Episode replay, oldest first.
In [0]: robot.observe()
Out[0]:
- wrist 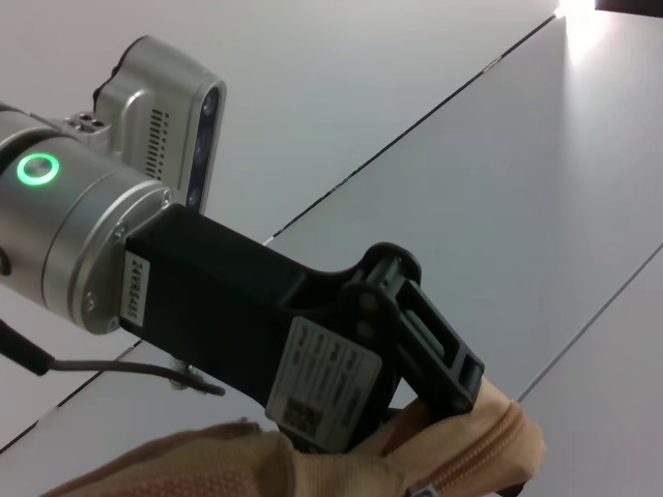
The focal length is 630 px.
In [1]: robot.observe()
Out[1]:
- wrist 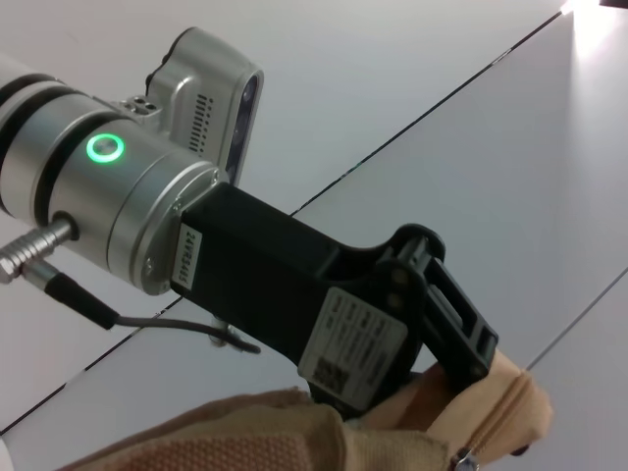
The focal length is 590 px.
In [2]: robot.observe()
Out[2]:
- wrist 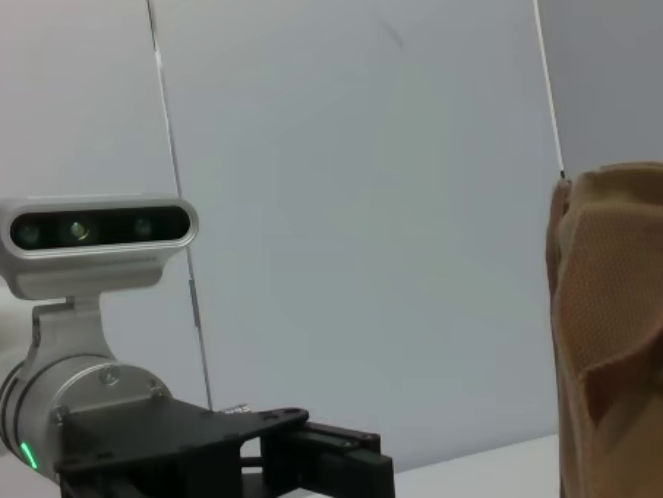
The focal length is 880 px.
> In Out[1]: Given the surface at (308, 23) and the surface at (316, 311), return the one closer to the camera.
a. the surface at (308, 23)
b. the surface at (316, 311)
b.
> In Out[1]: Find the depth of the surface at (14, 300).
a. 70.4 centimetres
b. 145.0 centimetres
a.
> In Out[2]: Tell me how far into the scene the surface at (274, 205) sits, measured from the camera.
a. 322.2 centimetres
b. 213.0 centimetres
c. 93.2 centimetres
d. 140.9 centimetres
c.
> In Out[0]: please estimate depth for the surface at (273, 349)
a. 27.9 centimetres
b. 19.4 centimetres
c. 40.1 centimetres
b.
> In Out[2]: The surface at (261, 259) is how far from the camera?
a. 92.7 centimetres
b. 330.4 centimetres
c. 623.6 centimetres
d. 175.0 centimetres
a.
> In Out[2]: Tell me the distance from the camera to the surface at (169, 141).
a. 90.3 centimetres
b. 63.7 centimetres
a.
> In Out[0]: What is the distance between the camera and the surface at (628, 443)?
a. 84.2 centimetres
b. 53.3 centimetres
b.
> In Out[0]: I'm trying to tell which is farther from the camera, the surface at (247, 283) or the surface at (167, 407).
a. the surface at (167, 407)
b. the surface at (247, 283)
a.
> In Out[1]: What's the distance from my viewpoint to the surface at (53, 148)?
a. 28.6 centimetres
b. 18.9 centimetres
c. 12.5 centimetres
b.
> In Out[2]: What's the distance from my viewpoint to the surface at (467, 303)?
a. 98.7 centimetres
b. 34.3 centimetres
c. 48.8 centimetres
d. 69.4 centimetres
a.
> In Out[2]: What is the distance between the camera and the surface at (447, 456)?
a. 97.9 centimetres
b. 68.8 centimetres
a.
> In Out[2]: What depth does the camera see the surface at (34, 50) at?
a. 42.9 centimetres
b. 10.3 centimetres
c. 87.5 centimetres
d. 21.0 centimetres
c.
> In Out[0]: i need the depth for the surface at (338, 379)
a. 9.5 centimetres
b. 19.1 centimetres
b.
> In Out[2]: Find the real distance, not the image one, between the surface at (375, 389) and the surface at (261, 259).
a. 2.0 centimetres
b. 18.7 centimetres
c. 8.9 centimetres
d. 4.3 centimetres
b.
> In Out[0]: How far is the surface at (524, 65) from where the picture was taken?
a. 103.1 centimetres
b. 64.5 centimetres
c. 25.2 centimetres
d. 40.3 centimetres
a.
